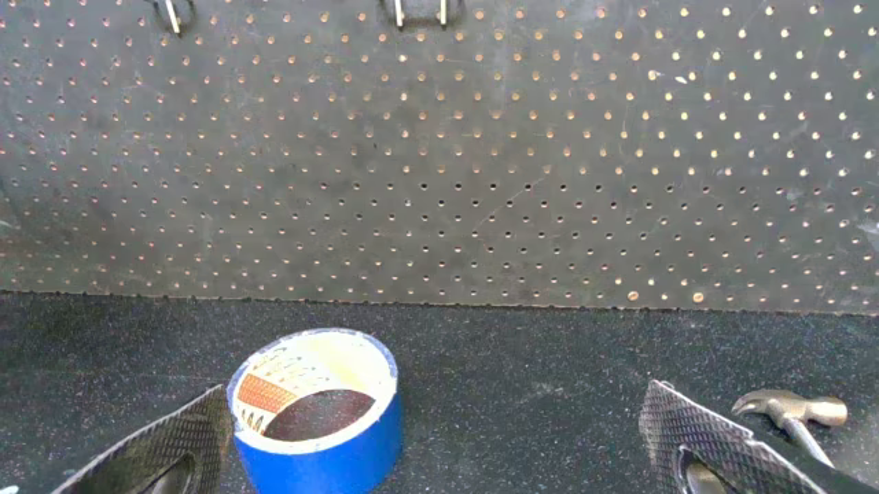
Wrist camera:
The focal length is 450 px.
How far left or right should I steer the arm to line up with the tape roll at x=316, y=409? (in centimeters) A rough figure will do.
Best guess: 8 centimeters left.

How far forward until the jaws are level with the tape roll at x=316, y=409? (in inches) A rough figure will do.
Approximately 5 inches.

